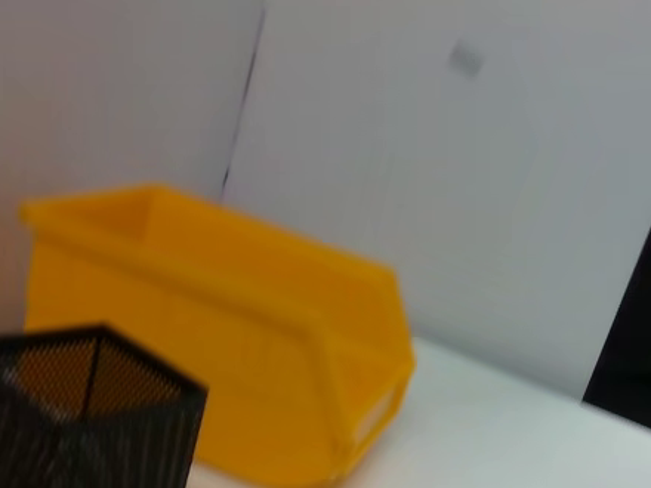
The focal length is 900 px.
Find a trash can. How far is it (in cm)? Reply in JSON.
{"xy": [227, 349], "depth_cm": 49.4}
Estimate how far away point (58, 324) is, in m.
0.519
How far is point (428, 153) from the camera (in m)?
0.837
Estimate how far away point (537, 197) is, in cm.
82.0
